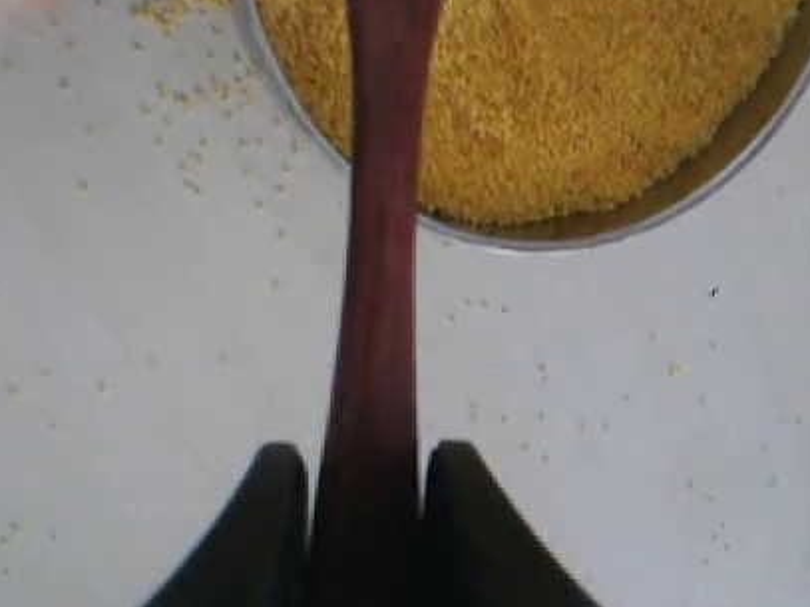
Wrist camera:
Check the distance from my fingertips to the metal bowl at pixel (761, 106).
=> roughly 15.5 cm
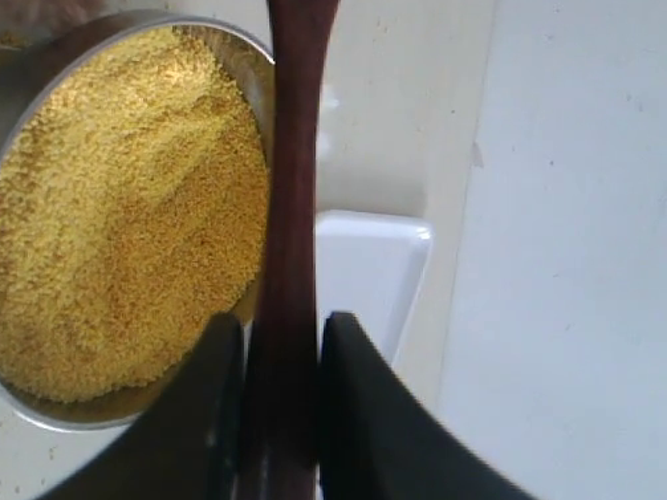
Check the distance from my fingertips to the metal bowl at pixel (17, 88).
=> roughly 10.4 cm
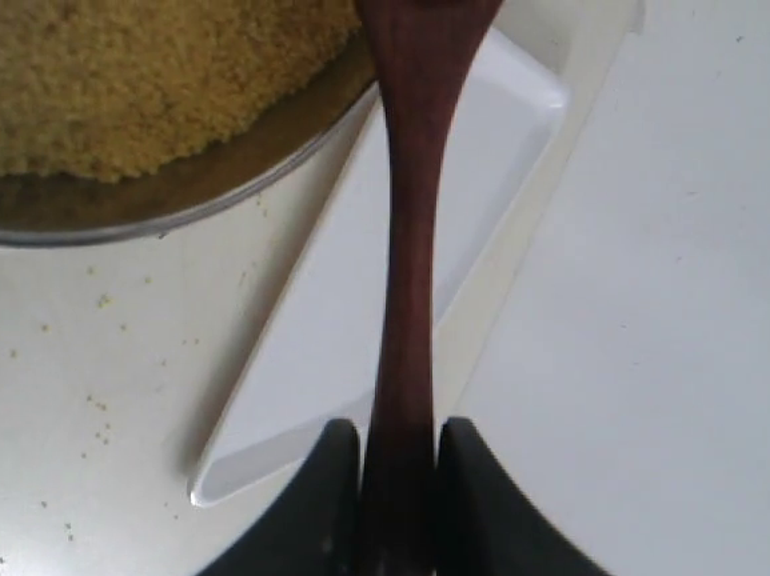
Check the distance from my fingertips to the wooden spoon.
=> roughly 7.4 cm
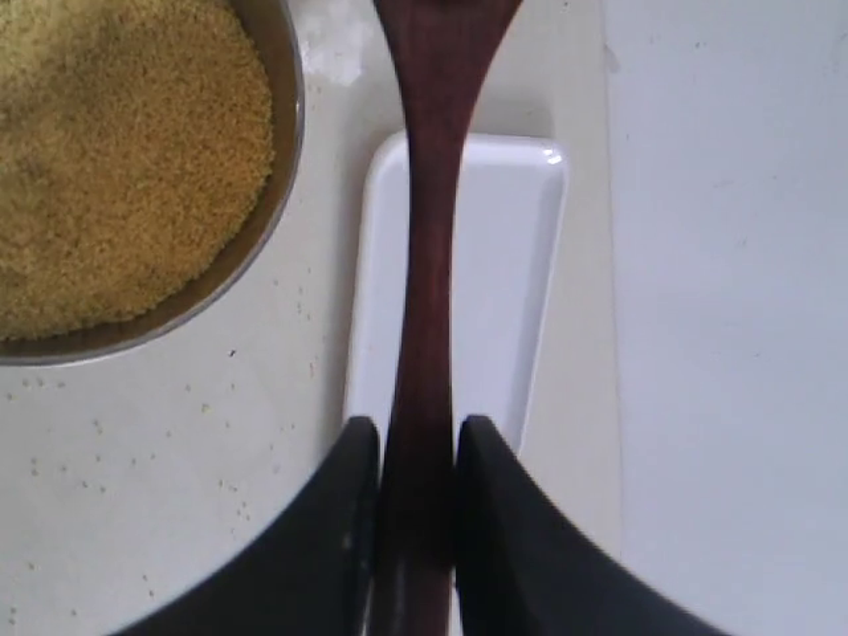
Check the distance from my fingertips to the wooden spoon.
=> roughly 7.4 cm
